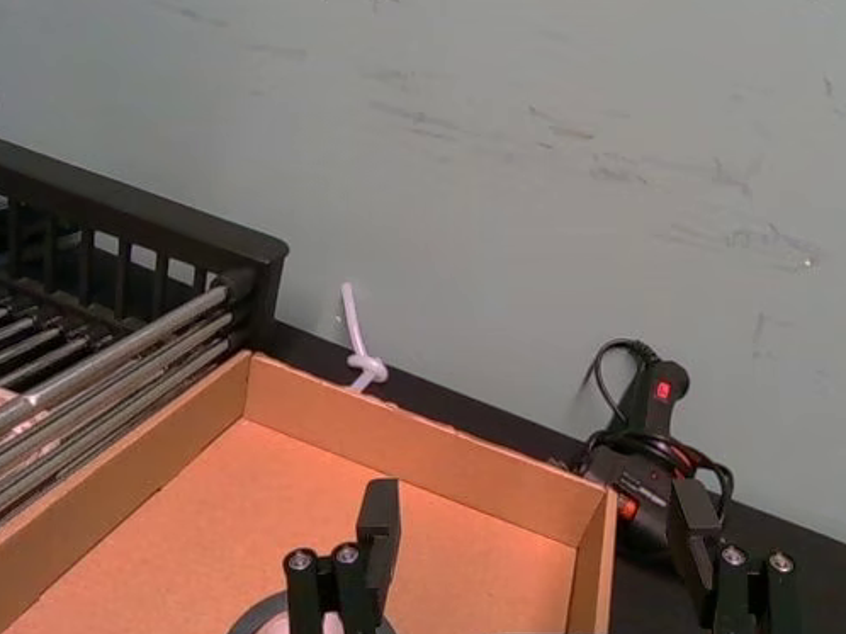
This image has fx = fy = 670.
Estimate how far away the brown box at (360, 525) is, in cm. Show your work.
True size ≈ 22.6 cm
Edge pixels: (7, 525), (614, 525)
Size in the image = 614 - 7 = 607 px
Distance = focal length · true size / size in the image = 670 · 22.6 / 607 = 24.9 cm
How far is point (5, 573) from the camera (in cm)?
21.3
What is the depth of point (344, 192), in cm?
42.0
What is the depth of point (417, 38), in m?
0.38
